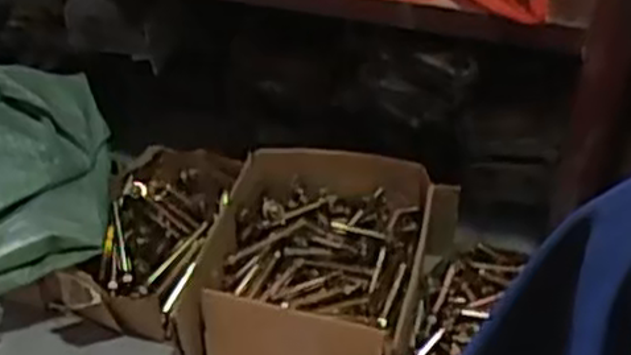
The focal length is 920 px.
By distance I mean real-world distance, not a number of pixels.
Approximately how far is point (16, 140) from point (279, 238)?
0.300 m

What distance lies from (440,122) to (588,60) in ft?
0.882

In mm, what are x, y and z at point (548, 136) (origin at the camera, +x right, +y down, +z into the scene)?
(259, -45, 1034)

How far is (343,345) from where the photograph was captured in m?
0.853

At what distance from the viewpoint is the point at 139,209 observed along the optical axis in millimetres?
1045

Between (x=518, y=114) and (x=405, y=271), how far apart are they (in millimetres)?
219

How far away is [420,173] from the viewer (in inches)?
41.00

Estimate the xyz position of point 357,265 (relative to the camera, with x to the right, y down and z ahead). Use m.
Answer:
(0.044, 0.094, 0.981)

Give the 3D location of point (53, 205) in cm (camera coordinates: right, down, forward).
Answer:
(-27.0, 2.9, 94.2)

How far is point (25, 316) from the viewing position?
991 millimetres

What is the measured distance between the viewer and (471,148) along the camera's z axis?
106.0cm

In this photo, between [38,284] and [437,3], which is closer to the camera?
[437,3]

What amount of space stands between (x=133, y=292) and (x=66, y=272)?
81 millimetres

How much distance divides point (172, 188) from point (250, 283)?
172 mm

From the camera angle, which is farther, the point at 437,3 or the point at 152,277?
the point at 152,277

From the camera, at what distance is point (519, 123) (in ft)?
3.392

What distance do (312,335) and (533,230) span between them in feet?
1.174

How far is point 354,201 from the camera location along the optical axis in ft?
3.351

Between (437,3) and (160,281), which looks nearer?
(437,3)

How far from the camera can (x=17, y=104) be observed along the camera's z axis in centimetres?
100.4

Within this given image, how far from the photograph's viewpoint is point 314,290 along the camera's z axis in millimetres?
965
